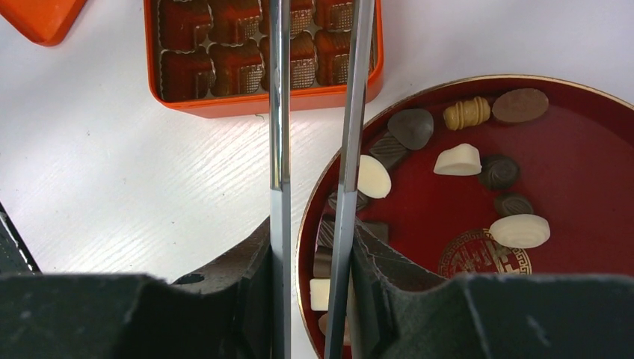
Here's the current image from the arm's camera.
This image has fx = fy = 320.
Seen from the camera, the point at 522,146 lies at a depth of 249 millimeters.
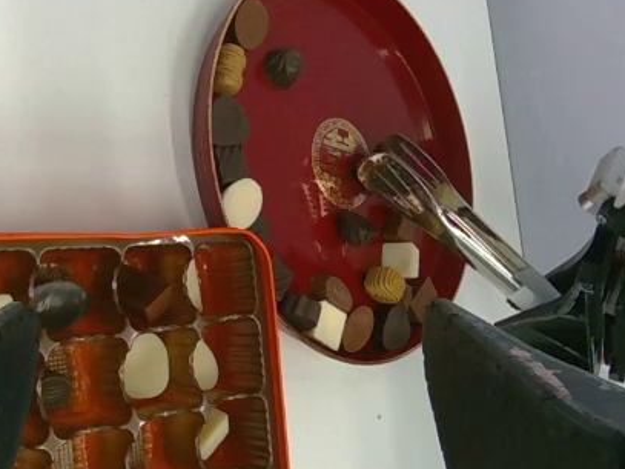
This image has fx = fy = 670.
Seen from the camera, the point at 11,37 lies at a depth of 331 millimeters.
